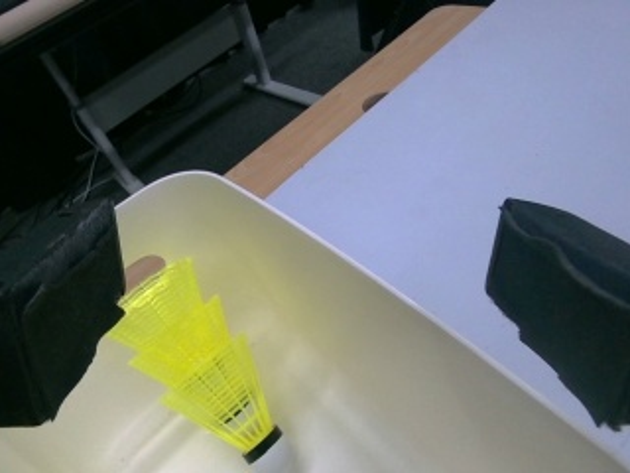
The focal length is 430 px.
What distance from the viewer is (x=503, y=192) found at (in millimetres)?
374

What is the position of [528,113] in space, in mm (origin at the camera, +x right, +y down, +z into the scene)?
(206, -120, 434)

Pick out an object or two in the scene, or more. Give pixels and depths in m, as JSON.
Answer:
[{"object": "yellow shuttlecock", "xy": [199, 365], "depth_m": 0.236}]

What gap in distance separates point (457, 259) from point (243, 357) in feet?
0.600

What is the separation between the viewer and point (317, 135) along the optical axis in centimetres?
51.5

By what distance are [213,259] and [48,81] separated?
1.448 metres

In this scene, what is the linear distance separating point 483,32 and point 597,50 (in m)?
0.131

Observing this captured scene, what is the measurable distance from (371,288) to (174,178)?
0.427ft

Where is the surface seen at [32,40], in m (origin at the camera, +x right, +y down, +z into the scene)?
(-0.571, -0.397, 0.809)

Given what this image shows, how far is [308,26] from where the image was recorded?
7.550 feet

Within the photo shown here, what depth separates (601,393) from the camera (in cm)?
7.4

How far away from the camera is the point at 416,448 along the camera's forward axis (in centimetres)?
24.2

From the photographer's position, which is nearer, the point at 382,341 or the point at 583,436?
the point at 583,436

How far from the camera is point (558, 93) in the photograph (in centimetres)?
44.4

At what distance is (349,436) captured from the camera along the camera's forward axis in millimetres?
261

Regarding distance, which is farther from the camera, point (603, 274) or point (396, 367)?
point (396, 367)

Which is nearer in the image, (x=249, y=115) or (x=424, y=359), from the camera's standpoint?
(x=424, y=359)

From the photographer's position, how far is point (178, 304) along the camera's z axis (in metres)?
0.230
